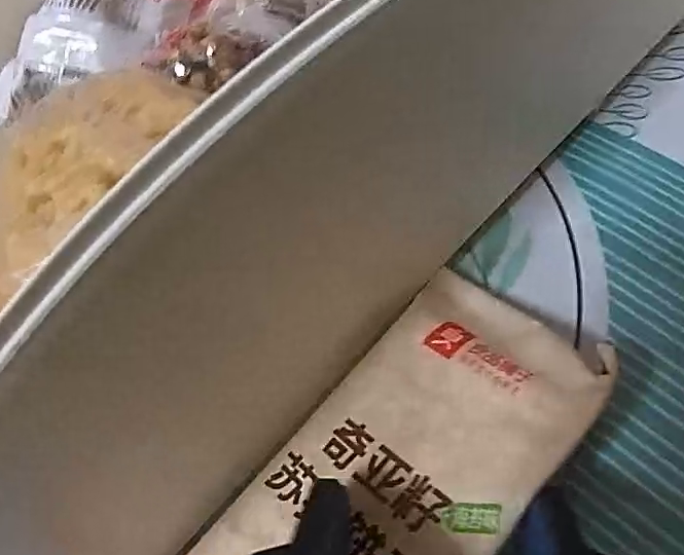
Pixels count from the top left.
Question: Find the depth of the white snack bin at pixel (330, 286). Use cm.
Answer: 13.6

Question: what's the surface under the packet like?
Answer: It's a patterned covering with teal striped areas, white areas and leaf designs.

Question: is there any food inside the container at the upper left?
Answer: Yes, there are wrapped food items in it.

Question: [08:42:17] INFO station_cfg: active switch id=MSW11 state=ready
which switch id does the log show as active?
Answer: MSW11

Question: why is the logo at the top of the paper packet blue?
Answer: It isn't, the logo is red.

